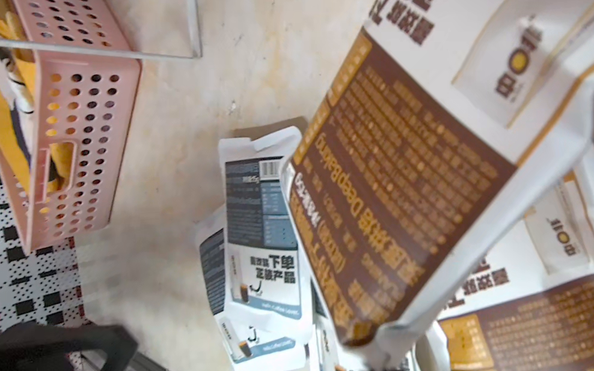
Determine whether the point at x=91, y=13 is positioned at a distance of less than 40 inches from the camera. Format: JSON
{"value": true}
Which sits closer to the camera, the point at x=374, y=218 or the point at x=223, y=169, in this frame? Format: JSON
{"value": "point at x=374, y=218"}
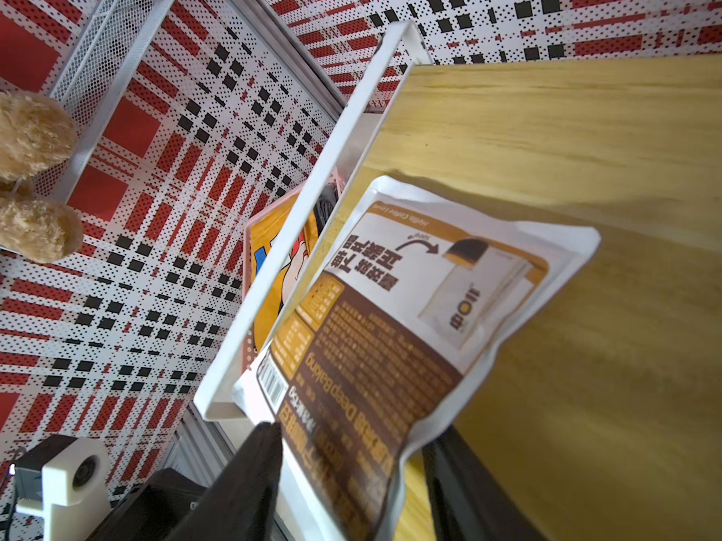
Determine whether the point at x=104, y=263 is positioned at a distance of less than 46 inches from the camera. Format: JSON
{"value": true}
Which sits closer to the camera, the point at x=357, y=313 or the point at x=482, y=477, in this frame? Format: JSON
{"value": "point at x=482, y=477"}
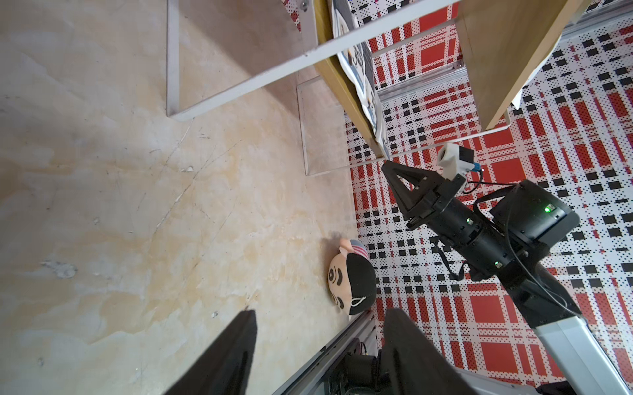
Determine whether the point at x=376, y=70 is positioned at a distance of less than 40 inches from the camera. Format: JSON
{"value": true}
Which sits closer to the camera, the point at x=150, y=356 or the point at x=435, y=123, in this frame? Format: JSON
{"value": "point at x=150, y=356"}
